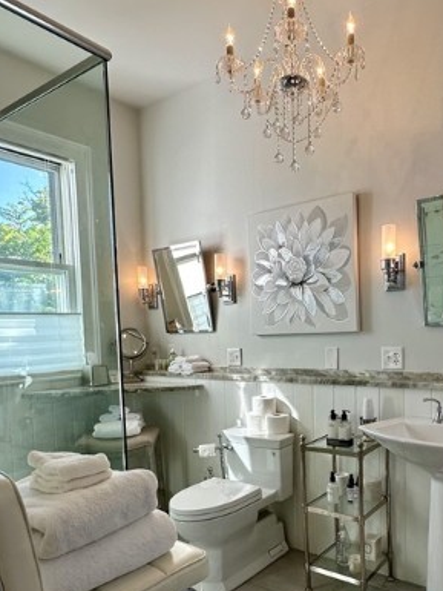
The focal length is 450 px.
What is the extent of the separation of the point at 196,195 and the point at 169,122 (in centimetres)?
56

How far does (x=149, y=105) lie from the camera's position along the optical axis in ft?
11.1

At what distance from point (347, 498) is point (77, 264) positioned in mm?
1612

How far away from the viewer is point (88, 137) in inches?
73.6

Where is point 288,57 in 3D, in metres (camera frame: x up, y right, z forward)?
(0.80, 0.26, 1.72)

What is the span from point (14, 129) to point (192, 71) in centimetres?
123

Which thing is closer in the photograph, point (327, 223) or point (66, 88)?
point (66, 88)

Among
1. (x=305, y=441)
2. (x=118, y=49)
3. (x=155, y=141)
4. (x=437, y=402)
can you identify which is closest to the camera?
(x=437, y=402)

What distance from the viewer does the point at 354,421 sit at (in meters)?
2.14

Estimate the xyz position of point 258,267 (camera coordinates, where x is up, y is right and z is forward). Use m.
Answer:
(0.13, 0.23, 2.63)

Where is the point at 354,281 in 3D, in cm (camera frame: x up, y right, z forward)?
(5, 67, 220)

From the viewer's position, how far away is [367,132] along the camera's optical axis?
7.40ft

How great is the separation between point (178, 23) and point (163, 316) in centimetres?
163

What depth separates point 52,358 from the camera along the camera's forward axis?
2067 millimetres

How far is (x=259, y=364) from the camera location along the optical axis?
2.62 m

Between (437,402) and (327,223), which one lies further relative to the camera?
(327,223)

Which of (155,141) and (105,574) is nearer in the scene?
(105,574)

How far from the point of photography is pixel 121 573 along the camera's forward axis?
0.96 metres

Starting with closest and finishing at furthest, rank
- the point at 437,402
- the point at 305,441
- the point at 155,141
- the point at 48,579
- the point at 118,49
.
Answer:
1. the point at 48,579
2. the point at 437,402
3. the point at 305,441
4. the point at 118,49
5. the point at 155,141

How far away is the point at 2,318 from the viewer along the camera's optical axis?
2.12m

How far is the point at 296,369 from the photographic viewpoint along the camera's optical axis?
2.43 metres

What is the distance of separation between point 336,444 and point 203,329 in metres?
1.20

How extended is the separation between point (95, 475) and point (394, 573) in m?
1.76
